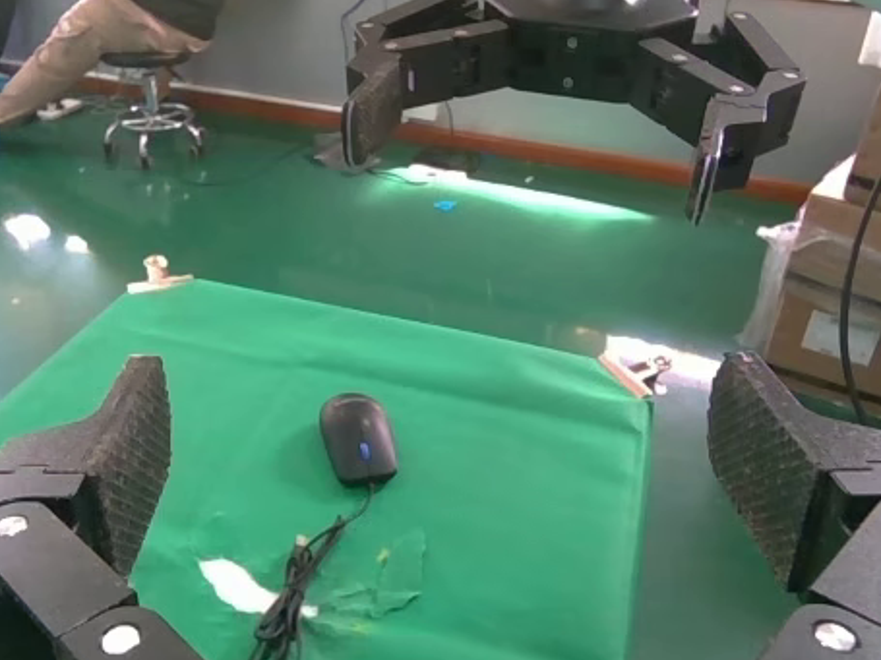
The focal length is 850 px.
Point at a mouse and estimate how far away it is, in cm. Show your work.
Location: (359, 438)
Endpoints: (326, 447), (392, 431)
Apparent size = sqrt((392 - 326)^2 + (447 - 431)^2) = 68 px
Real size ≈ 5.7 cm
Distance = focal length * real size / apparent size = 850 * 5.7 / 68 = 71.2 cm
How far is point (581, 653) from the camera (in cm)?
57.8
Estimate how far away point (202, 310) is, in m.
0.91
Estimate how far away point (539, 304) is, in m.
2.39
